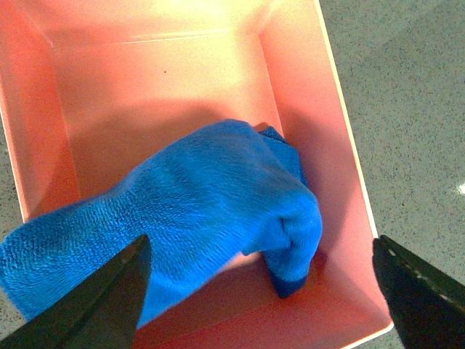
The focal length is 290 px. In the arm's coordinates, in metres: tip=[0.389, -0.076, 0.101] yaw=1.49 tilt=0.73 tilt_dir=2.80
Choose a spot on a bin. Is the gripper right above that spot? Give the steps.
Bin: at (304, 95)
Spot straight below the gripper: (214, 237)
Gap right in the picture ≈ 0.091 m
Gap up in the picture ≈ 0.130 m
Picture right, in the arm's axes = (cos(yaw), sin(yaw)) = (cos(1.49), sin(1.49)) = (0.081, 0.997)
Picture up, in the arm's axes = (-sin(yaw), cos(yaw)) = (-0.997, 0.081)
Move = gap right · picture right + gap up · picture up = 0.091 · (0.081, 0.997) + 0.130 · (-0.997, 0.081) = (-0.122, 0.101) m
Goal = tip + move = (0.389, -0.076) + (-0.122, 0.101) = (0.267, 0.025) m
Distance to move = √((-0.122)² + 0.101²) = 0.158 m
Lined up (within 0.02 m)? 0.158 ≥ 0.02, so no
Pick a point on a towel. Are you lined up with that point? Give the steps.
Towel: at (197, 210)
Spot straight below the gripper: (214, 237)
Gap right in the picture ≈ -0.011 m
Gap up in the picture ≈ 0.015 m
Picture right, in the arm's axes = (cos(yaw), sin(yaw)) = (cos(1.49), sin(1.49)) = (0.081, 0.997)
Picture up, in the arm's axes = (-sin(yaw), cos(yaw)) = (-0.997, 0.081)
Move = gap right · picture right + gap up · picture up = -0.011 · (0.081, 0.997) + 0.015 · (-0.997, 0.081) = (-0.016, -0.010) m
Goal = tip + move = (0.389, -0.076) + (-0.016, -0.010) = (0.373, -0.086) m
Distance to move = √((-0.016)² + (-0.010)²) = 0.019 m
Lined up (within 0.02 m)? 0.019 < 0.02, so yes
